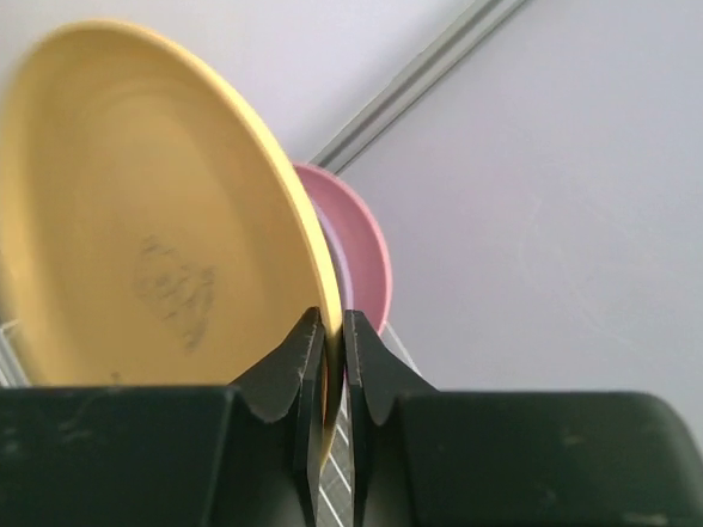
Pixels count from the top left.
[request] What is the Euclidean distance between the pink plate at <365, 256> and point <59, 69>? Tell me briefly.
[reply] Just about 25.5 cm.
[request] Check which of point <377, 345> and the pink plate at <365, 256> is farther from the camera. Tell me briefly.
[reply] The more distant is the pink plate at <365, 256>.
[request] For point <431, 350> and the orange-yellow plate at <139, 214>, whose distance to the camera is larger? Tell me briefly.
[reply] That's point <431, 350>.
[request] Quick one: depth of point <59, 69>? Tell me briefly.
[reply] 16.8 cm or so.
